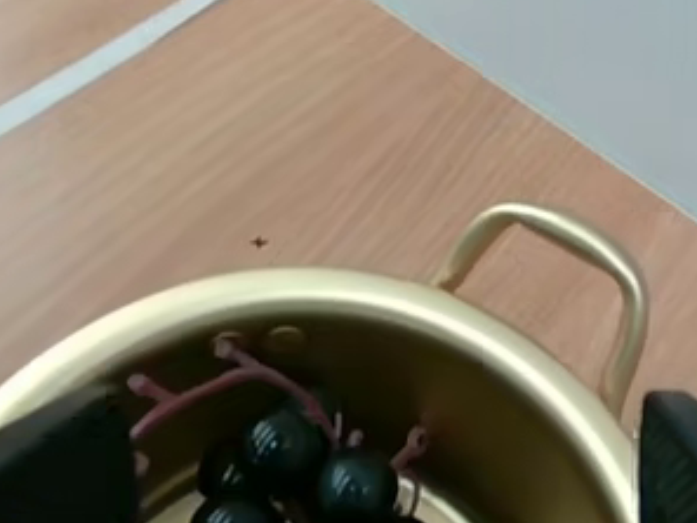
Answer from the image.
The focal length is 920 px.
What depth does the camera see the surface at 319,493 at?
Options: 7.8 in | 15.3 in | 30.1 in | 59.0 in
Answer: 7.8 in
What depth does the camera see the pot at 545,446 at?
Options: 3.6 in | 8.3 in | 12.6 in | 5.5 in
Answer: 8.3 in
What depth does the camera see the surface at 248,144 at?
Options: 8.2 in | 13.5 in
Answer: 13.5 in
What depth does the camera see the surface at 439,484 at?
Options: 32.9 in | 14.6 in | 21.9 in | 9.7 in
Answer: 9.7 in
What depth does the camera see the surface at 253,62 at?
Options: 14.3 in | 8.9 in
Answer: 14.3 in
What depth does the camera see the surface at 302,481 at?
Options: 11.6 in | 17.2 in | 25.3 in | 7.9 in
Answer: 7.9 in
